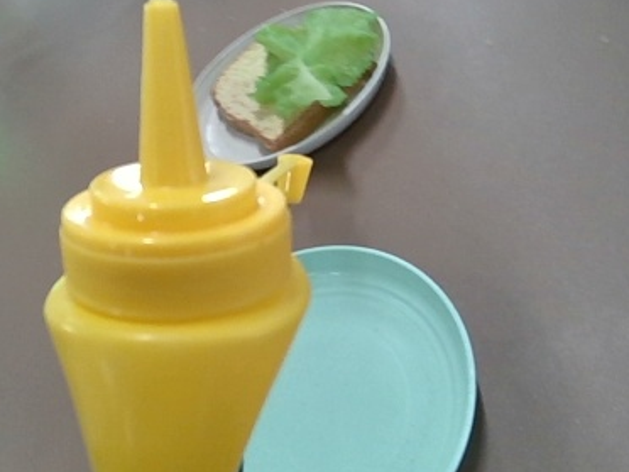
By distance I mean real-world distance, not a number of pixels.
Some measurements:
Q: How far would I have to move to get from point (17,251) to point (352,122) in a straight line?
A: Somewhere around 351 mm.
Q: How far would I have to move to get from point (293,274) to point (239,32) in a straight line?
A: Somewhere around 640 mm.
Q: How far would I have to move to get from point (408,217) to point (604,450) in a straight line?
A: Somewhere around 186 mm.
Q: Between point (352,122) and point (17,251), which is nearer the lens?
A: I'd say point (352,122).
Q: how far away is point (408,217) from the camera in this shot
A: Point (408,217) sits about 442 mm away.
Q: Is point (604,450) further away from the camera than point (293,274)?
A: Yes
